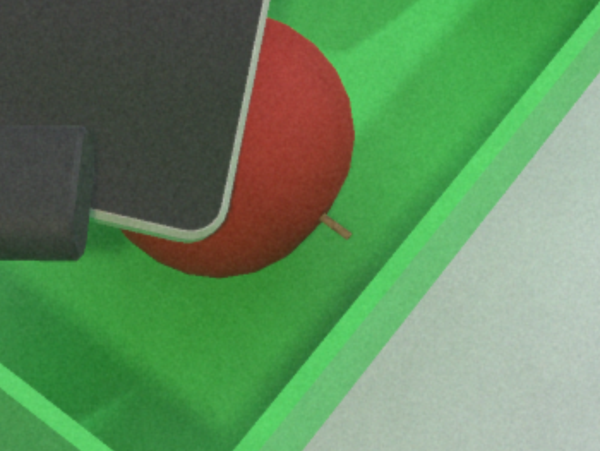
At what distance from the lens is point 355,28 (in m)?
0.519

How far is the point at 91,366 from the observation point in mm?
437

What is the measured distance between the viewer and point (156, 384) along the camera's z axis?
0.438 metres

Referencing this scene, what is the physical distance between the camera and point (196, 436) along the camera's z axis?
432mm

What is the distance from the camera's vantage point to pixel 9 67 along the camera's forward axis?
1.235 ft
